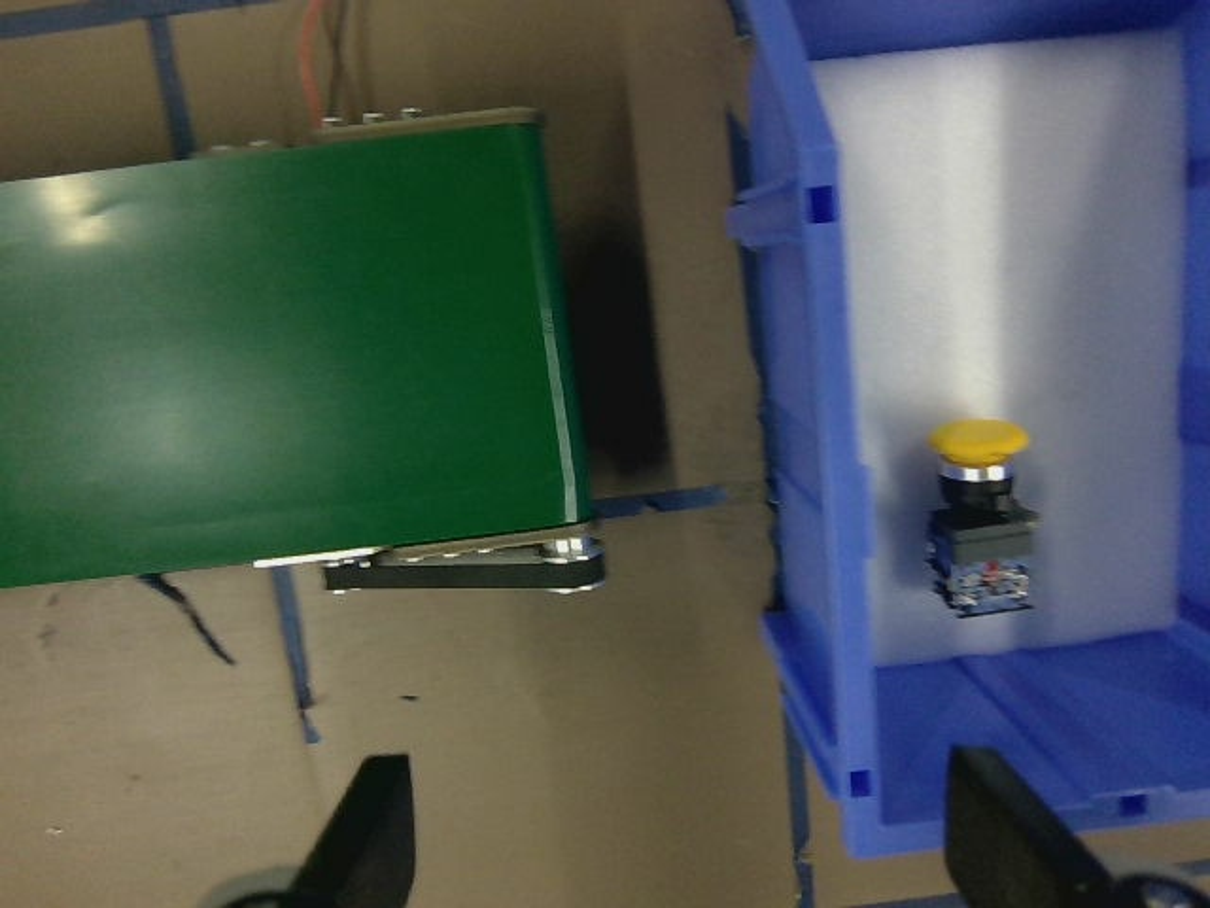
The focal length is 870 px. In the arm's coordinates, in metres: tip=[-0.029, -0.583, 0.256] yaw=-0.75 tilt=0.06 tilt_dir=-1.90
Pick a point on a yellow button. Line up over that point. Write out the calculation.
Yellow button: pixel (968, 443)
Spot straight below the gripper: (622, 496)
Gap right in the image ≈ 0.140 m
Gap up in the image ≈ 0.030 m
Image right, in the arm's axes = (cos(yaw), sin(yaw)) = (cos(-0.75), sin(-0.75)) = (0.732, -0.682)
Image up, in the arm's axes = (-sin(yaw), cos(yaw)) = (0.682, 0.732)
Move = gap right · image right + gap up · image up = 0.140 · (0.732, -0.682) + 0.030 · (0.682, 0.732) = (0.123, -0.074) m
New position = tip + move = (-0.029, -0.583) + (0.123, -0.074) = (0.094, -0.657) m
Distance to move = √(0.123² + (-0.074)²) = 0.144 m
Lined up before moving (within 0.02 m)? 0.144 ≥ 0.02, so no
